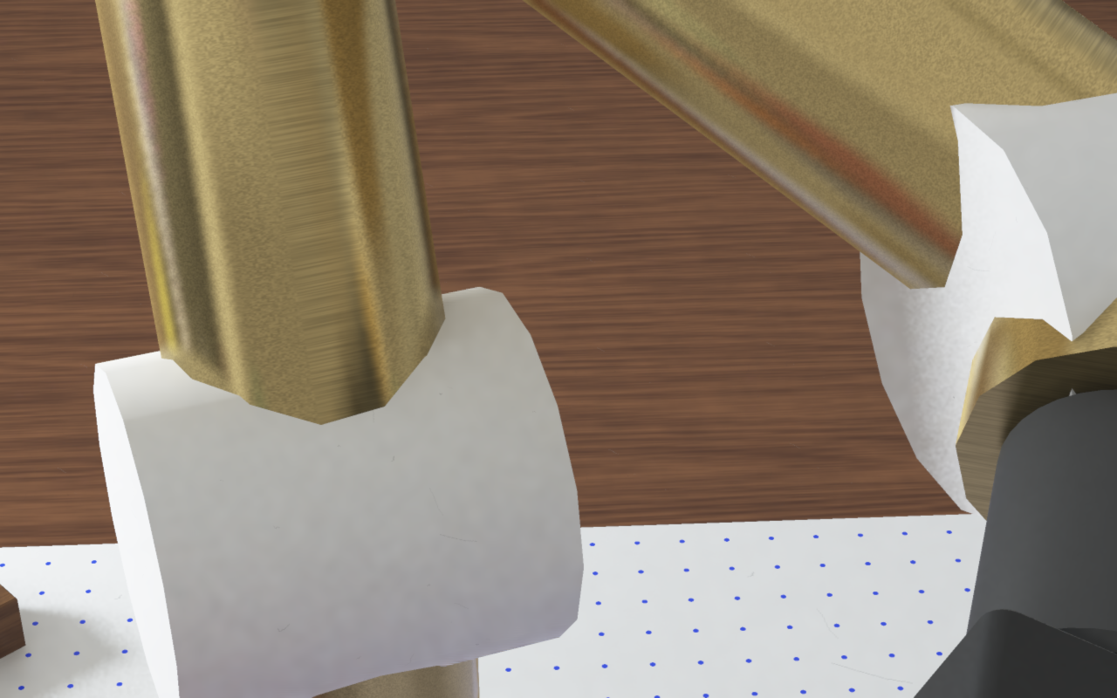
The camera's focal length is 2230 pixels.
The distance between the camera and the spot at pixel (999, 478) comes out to 50 cm.
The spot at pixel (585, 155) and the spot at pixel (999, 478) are 218 cm apart.
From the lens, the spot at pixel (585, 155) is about 266 cm away.
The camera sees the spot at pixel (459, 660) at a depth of 63 cm.
